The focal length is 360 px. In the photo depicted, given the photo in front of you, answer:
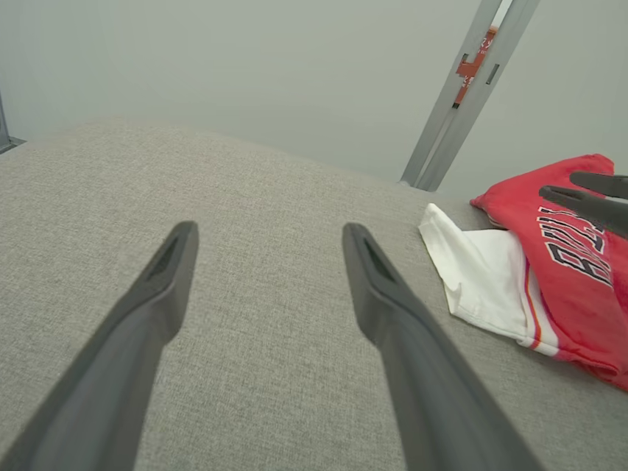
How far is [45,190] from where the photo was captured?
0.272 m

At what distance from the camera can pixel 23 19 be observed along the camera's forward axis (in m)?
0.630

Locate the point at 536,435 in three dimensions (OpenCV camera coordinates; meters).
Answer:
(0.127, 0.115, 0.227)

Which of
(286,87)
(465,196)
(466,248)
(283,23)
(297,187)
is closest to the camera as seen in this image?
(466,248)

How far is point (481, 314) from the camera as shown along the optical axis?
288 millimetres

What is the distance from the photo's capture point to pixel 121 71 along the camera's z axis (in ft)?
2.265

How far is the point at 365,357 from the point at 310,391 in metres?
0.044

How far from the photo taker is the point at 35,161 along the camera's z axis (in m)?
0.309

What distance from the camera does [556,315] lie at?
0.287 m

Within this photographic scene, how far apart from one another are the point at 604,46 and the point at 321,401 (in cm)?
73.9

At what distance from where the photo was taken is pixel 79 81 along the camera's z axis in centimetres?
70.5

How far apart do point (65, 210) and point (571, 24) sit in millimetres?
769

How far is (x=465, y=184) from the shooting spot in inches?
30.50

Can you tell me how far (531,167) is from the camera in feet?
2.428

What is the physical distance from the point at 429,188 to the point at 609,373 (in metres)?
0.559

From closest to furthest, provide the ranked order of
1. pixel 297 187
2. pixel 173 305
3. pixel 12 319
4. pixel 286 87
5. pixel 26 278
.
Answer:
pixel 173 305
pixel 12 319
pixel 26 278
pixel 297 187
pixel 286 87

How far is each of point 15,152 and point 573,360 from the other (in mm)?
521

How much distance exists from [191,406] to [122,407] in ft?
0.456

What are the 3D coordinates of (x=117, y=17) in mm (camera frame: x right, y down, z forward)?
(-386, -435, 628)

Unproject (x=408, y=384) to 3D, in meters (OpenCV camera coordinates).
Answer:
(0.017, 0.027, 0.070)

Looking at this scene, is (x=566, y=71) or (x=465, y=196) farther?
(x=465, y=196)

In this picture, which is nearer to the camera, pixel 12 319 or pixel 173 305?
pixel 173 305

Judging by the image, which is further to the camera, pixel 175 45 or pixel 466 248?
pixel 175 45
